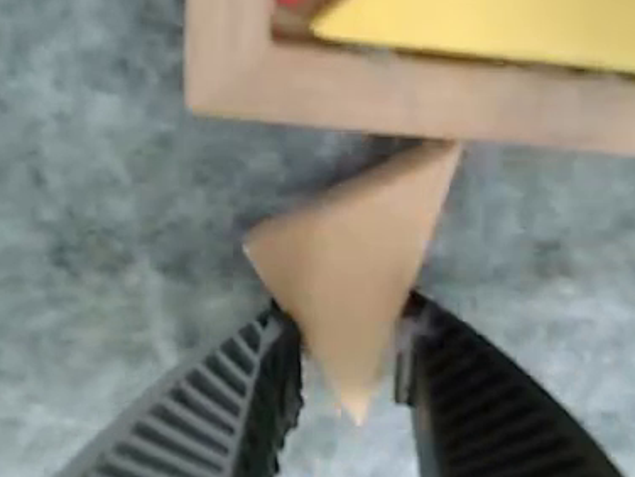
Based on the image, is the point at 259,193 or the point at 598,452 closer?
the point at 598,452

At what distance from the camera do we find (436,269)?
0.392 ft

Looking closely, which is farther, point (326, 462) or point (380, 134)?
point (326, 462)

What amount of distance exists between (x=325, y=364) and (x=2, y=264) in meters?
0.049

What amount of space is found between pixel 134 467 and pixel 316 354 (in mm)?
36

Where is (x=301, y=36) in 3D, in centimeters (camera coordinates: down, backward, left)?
(-2.6, -9.8, 0.2)

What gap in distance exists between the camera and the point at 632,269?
12.3cm

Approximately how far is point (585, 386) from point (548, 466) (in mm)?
50

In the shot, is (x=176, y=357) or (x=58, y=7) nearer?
(x=58, y=7)

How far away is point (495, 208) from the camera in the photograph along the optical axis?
11.6 cm

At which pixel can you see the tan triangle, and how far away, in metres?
(355, 257), 0.112 metres

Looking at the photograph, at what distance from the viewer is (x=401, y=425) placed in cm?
13.4

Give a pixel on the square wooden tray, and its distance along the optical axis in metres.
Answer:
[531, 105], 0.101 metres

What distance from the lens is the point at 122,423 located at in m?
0.098

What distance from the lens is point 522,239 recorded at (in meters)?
0.119

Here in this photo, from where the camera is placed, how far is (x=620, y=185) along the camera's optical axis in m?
0.117

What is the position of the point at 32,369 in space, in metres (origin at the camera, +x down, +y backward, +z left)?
(0.020, -0.120, 0.042)

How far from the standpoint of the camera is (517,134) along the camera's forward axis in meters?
0.103
